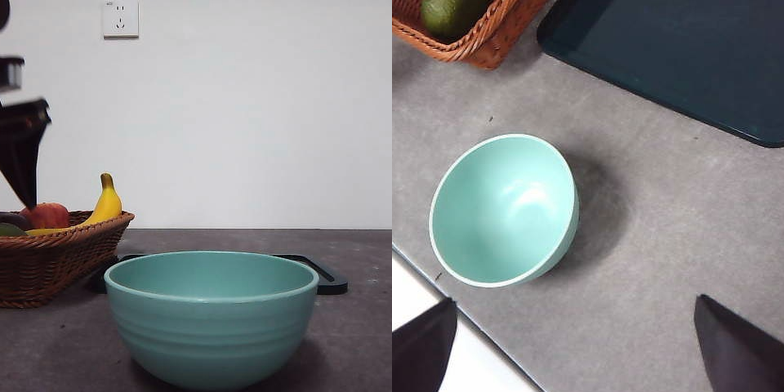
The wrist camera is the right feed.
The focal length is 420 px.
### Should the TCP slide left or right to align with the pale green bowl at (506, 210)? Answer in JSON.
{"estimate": "left"}

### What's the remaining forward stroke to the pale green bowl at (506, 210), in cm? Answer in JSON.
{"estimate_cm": 24.0}

